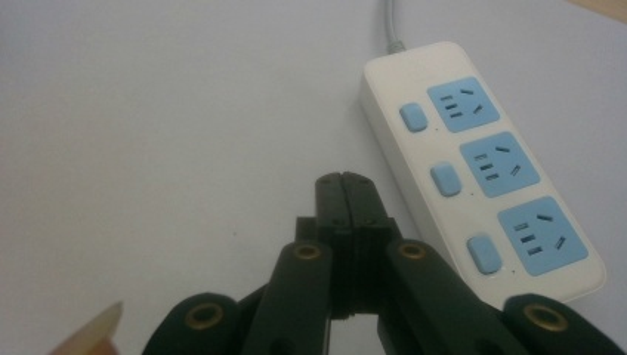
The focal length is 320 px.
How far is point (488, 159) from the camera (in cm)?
17.8
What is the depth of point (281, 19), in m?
0.261
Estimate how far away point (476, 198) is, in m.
0.170
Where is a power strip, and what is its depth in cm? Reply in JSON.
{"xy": [493, 216], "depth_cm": 16.6}
